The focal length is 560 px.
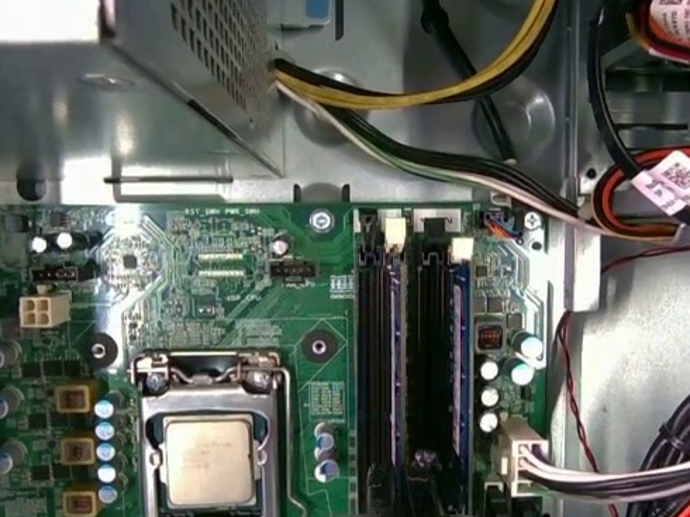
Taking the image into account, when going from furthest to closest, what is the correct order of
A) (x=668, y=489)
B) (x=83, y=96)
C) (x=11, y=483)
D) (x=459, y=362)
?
1. (x=11, y=483)
2. (x=459, y=362)
3. (x=668, y=489)
4. (x=83, y=96)

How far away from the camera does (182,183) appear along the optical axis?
197mm

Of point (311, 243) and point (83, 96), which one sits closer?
point (83, 96)

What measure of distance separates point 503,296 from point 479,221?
0.028m

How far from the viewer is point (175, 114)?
0.273 feet

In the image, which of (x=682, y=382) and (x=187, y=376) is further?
(x=682, y=382)

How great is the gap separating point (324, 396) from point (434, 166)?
0.290 feet

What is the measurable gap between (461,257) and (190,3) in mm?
117

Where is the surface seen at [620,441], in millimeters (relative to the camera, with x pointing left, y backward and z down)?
(-110, -216, 73)

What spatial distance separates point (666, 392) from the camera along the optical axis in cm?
21.5

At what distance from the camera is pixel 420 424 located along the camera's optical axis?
7.51 inches

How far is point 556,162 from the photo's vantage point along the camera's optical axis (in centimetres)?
20.2

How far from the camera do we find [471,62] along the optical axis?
20.0cm

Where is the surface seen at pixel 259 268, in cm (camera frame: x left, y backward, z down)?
(2.9, -19.4, 0.3)

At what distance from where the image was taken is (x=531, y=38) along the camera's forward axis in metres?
0.139

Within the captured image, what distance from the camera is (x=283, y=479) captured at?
0.646ft

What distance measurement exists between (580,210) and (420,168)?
0.178 feet

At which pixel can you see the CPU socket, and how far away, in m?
(210,455), 0.191 m
